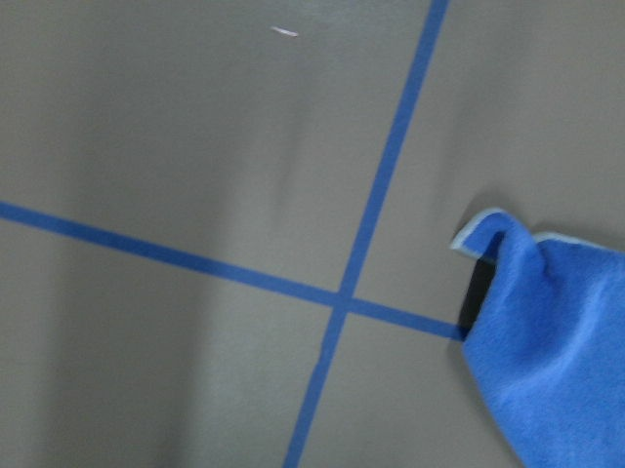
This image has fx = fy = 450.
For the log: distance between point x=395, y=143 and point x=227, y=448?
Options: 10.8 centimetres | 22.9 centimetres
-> 22.9 centimetres
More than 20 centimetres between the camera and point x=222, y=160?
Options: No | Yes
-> Yes
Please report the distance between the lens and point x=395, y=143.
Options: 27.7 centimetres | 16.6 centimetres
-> 27.7 centimetres
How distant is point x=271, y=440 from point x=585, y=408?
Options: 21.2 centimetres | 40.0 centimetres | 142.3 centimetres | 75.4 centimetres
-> 21.2 centimetres
